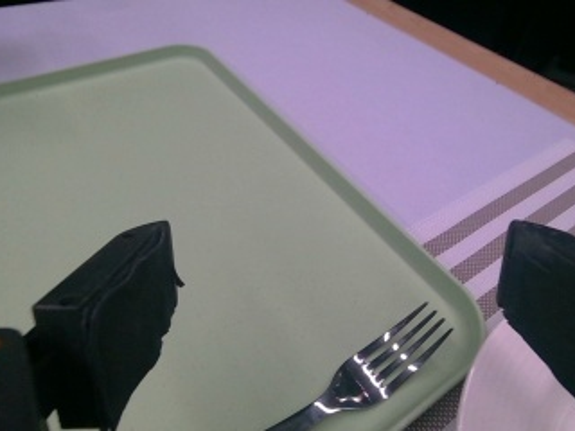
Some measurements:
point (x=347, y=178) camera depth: 0.261 m
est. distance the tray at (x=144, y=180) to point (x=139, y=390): 0.144 m
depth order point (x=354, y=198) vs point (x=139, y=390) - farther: Point (x=354, y=198)
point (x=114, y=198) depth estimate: 0.261 m
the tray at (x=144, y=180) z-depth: 0.274 m
